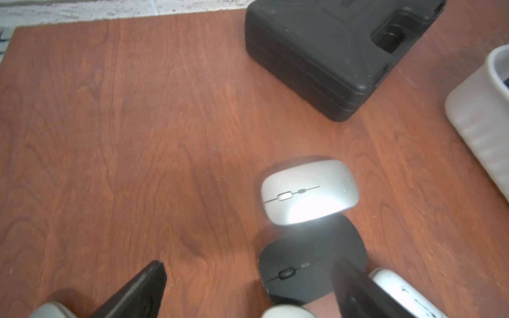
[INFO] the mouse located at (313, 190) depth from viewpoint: 189 millimeters.
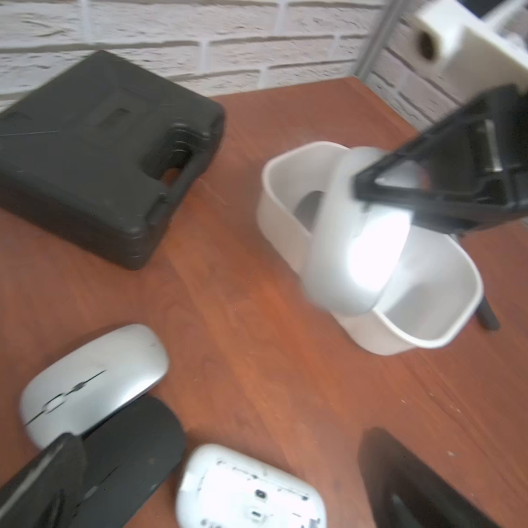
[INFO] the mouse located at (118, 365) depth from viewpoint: 237 millimeters.
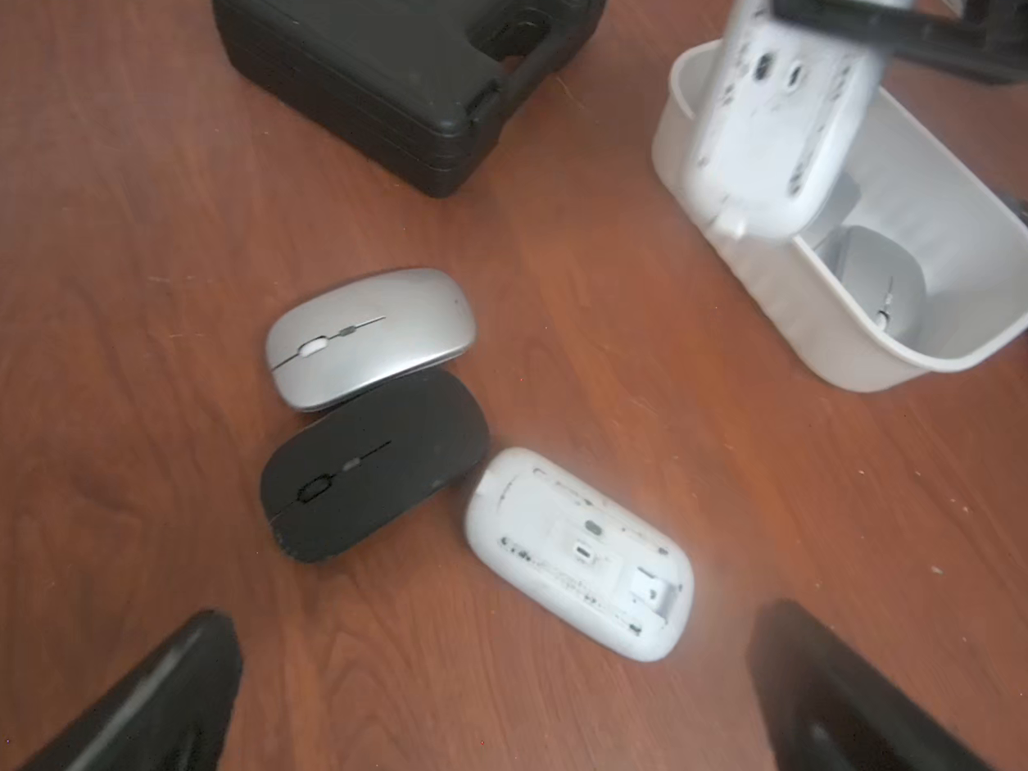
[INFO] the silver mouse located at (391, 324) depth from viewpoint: 291 millimeters.
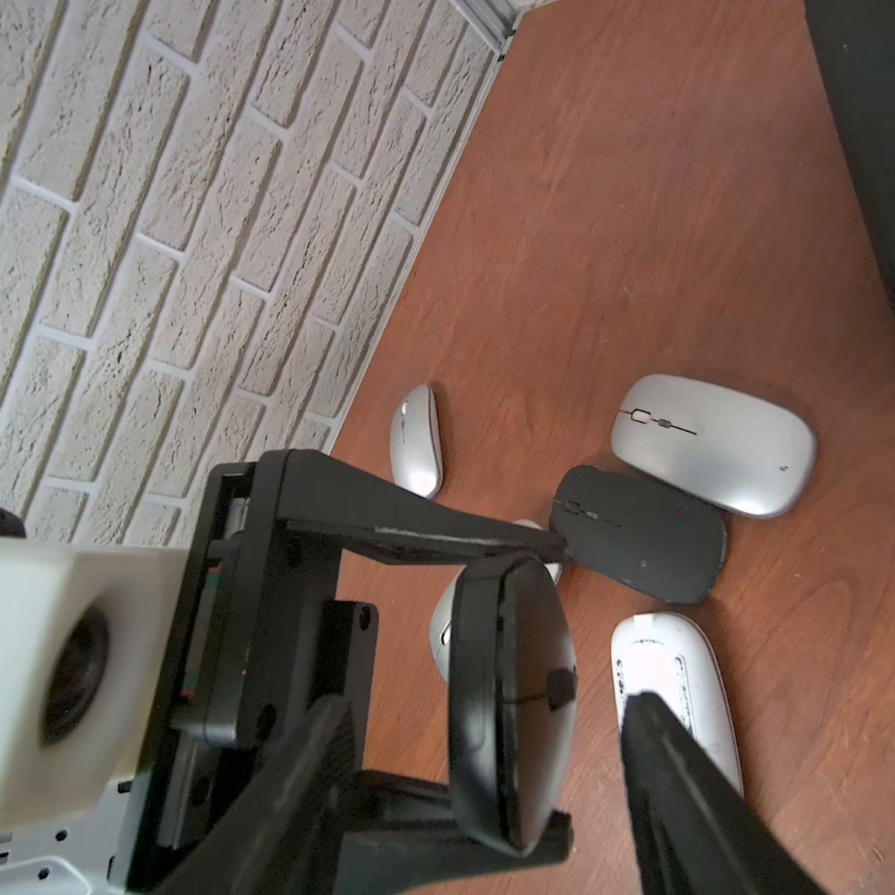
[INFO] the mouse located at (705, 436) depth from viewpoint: 275 millimeters.
